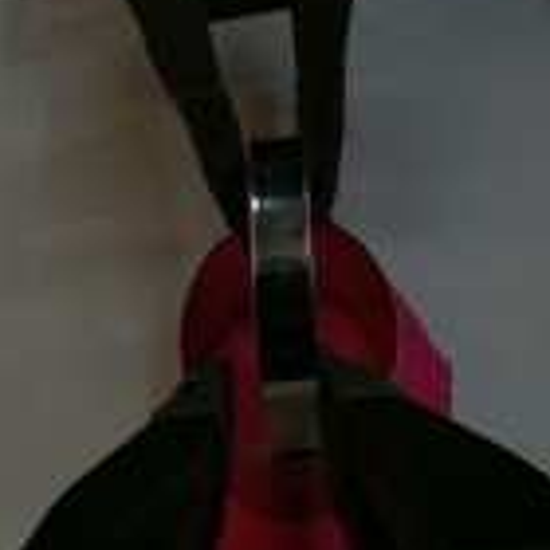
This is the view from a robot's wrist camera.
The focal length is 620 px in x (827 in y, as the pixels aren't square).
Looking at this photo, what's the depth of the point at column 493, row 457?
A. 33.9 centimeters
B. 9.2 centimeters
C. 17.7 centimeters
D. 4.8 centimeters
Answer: B. 9.2 centimeters
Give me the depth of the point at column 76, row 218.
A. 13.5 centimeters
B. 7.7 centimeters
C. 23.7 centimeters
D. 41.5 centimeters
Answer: C. 23.7 centimeters
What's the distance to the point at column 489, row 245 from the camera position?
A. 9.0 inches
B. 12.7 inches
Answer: A. 9.0 inches
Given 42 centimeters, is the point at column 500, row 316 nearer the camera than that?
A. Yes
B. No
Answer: A. Yes
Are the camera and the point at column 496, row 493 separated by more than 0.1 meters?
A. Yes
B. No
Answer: B. No
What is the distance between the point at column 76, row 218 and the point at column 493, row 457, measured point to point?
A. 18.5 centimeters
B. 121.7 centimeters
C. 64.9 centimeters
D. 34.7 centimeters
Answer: A. 18.5 centimeters
